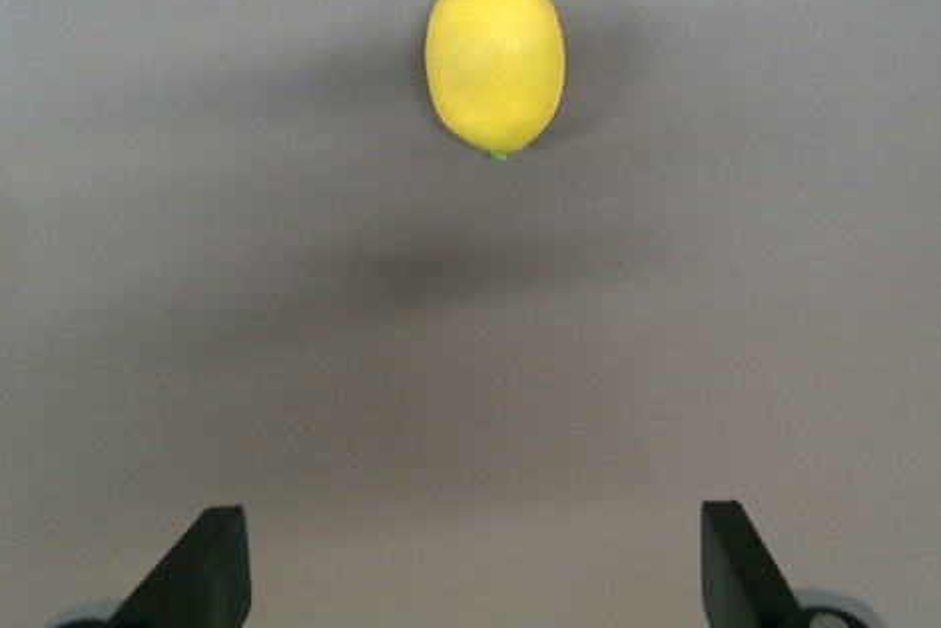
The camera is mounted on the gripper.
What forward distance along the tool axis separates the fingertips from the lemon at [493, 40]? (Unit: centimeters) Round it.
Answer:
approx. 19 cm
The lemon at [493, 40]: does the gripper go up or down in its camera picture to point straight at it?
Answer:
up
